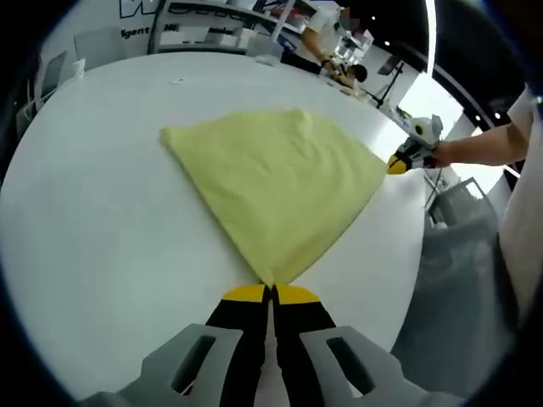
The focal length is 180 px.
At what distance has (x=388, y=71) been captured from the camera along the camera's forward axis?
124.0 centimetres

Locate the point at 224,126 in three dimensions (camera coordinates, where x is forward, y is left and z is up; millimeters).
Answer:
(216, 67, 101)

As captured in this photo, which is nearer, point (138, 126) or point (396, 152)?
point (138, 126)

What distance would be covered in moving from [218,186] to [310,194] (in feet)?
0.313

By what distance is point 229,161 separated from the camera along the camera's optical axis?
178mm

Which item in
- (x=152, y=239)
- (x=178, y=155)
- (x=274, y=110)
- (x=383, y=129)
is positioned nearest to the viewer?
(x=152, y=239)

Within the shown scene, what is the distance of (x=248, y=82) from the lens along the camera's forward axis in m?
0.410

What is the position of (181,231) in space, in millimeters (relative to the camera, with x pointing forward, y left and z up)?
(124, 72, -22)

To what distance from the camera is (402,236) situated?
22.6cm

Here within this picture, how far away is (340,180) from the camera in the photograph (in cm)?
23.2

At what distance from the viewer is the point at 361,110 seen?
2.679 feet

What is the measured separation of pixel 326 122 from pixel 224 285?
0.382 metres

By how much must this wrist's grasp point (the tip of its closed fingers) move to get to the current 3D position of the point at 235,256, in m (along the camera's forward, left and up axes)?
(0.005, 0.027, 0.010)

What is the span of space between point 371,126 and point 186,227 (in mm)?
741

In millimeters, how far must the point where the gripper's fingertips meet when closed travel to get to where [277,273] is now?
5

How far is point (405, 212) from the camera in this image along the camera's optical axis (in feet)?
0.909

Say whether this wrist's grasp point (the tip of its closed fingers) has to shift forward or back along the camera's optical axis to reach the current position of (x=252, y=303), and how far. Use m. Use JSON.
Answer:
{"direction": "back", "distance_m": 0.046}

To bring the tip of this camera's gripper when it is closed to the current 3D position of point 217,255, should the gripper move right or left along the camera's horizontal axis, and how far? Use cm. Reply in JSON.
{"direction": "left", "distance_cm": 4.0}

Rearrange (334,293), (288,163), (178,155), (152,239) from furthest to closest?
(288,163), (178,155), (334,293), (152,239)

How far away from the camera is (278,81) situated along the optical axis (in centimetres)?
52.6

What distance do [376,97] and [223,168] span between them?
2223 mm

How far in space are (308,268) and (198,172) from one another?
0.434ft

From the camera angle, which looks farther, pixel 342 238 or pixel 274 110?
pixel 274 110

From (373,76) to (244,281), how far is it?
18.269 feet

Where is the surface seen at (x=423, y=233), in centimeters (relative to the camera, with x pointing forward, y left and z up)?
(26.6, -29.9, -6.1)

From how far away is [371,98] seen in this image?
1477 mm

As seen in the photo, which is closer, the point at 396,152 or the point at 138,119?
the point at 138,119
